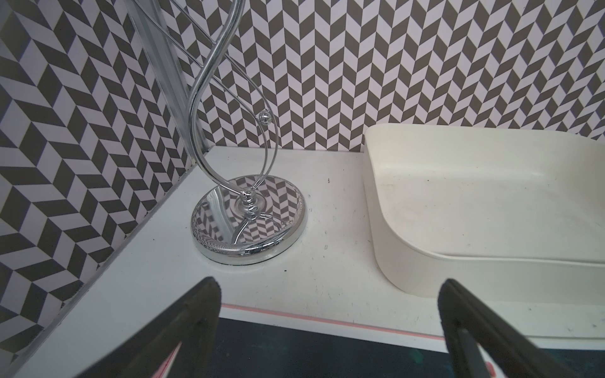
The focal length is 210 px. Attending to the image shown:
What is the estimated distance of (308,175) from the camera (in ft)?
1.400

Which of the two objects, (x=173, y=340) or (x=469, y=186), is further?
(x=469, y=186)

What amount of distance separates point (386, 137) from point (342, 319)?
0.322 meters

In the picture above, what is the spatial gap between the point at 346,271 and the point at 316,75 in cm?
33.8

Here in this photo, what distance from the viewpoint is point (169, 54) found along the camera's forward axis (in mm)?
393

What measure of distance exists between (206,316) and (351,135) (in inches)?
17.07

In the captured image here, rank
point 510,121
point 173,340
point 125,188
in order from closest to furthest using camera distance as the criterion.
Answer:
point 173,340 → point 125,188 → point 510,121

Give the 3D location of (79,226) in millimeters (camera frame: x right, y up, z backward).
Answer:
(-310, -42, -283)

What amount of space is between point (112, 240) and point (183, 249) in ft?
0.425

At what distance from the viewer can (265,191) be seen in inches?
13.51

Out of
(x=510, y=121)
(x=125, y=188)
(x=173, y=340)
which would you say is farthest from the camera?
(x=510, y=121)

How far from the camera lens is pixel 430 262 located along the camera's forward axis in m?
0.201

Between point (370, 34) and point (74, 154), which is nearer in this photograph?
point (74, 154)

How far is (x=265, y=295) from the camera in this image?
0.771 ft

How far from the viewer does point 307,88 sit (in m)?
0.422

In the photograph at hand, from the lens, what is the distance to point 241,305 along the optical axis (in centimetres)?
22.7

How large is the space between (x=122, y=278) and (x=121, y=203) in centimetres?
12.7

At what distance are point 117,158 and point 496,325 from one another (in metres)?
0.458

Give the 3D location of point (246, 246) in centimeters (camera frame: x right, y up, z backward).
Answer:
(-8.1, -6.4, -26.7)

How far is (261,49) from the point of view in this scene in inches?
15.46

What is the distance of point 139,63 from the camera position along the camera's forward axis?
36.4 cm

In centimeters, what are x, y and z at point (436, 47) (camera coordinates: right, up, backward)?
(22.3, 24.1, -37.5)

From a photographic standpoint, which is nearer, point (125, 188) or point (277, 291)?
point (277, 291)
